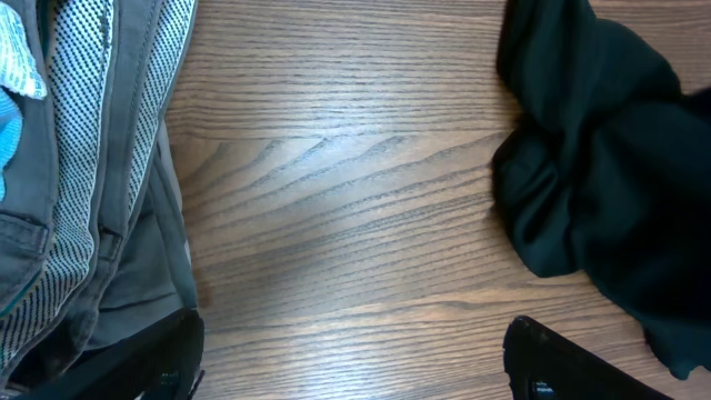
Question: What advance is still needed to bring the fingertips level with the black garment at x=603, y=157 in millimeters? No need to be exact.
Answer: 153mm more.

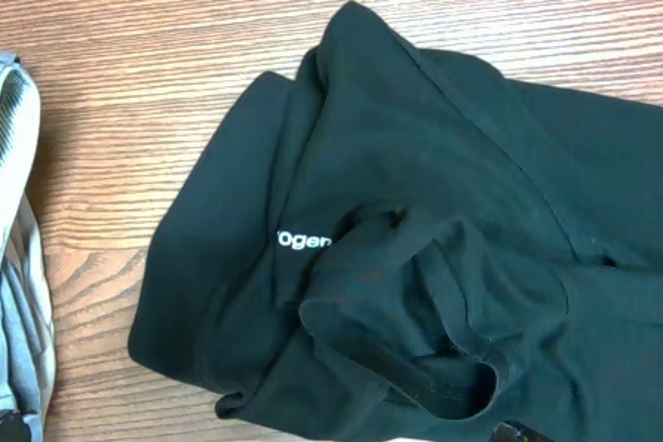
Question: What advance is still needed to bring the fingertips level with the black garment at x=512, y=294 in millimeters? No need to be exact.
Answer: 157mm more.

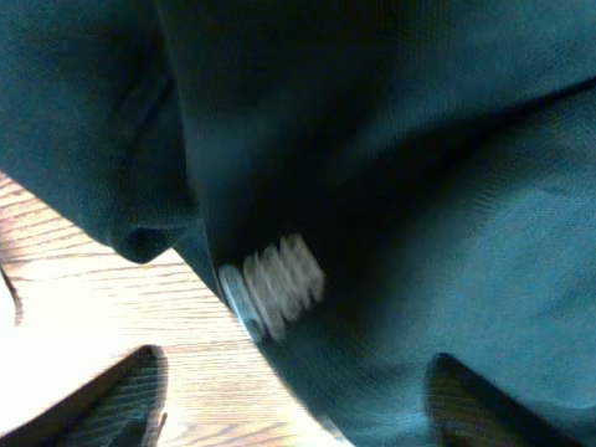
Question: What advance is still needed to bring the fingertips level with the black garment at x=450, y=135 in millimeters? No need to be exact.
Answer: 49mm more.

